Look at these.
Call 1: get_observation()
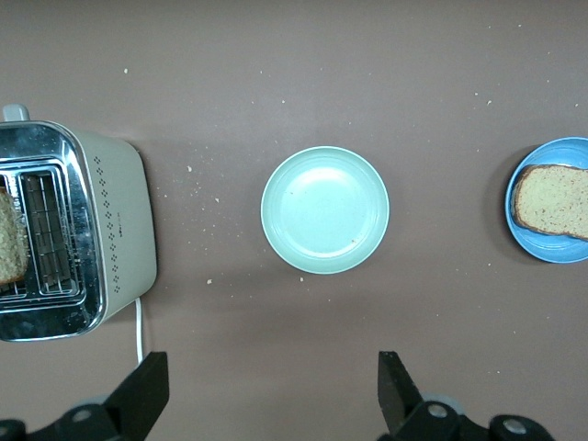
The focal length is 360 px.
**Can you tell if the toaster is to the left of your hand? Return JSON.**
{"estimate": true}

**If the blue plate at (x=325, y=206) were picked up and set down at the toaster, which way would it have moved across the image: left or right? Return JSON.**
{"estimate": "left"}

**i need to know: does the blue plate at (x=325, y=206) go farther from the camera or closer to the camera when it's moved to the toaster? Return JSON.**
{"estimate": "closer"}

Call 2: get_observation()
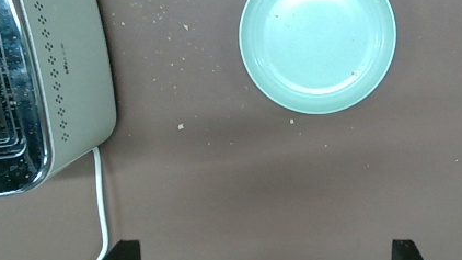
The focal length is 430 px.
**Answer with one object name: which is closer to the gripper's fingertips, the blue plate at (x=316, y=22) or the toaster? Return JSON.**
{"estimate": "toaster"}

